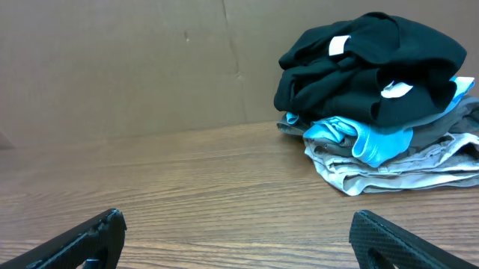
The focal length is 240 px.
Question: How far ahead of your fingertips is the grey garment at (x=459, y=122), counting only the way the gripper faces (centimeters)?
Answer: about 25.4 cm

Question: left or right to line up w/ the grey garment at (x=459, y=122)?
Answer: right

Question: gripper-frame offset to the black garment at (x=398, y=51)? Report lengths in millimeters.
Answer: right by 210 mm; up by 38 mm; forward by 262 mm

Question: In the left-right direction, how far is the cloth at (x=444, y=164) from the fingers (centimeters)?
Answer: right by 27.5 cm

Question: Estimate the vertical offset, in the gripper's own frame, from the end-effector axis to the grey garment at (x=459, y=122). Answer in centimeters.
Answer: down by 5.9 cm

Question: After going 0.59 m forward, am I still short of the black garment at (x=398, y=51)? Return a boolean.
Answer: false

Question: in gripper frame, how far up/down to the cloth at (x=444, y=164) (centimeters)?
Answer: down by 10.0 cm

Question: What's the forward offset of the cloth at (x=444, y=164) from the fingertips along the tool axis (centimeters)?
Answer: about 20.5 cm

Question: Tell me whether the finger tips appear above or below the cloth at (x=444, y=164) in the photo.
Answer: below

